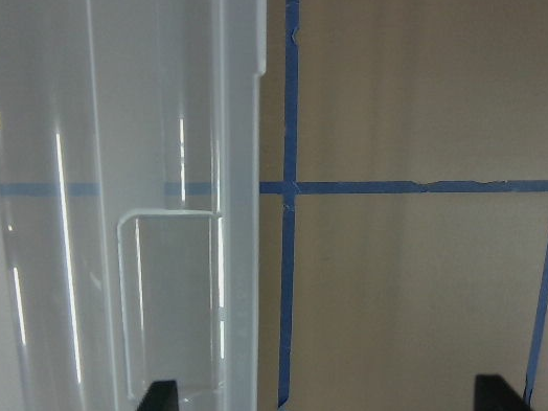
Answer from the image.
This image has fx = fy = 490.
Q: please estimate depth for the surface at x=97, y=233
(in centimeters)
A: Depth: 38.0 centimeters.
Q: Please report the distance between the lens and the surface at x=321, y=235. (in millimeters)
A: The depth is 401 millimeters.
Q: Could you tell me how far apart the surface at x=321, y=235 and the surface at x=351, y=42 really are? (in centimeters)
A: roughly 15.3 centimeters
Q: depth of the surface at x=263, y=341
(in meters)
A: It's roughly 0.417 meters from the lens.
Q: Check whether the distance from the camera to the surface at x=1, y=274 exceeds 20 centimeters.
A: Yes.
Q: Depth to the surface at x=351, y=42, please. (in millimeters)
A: The depth is 368 millimeters.
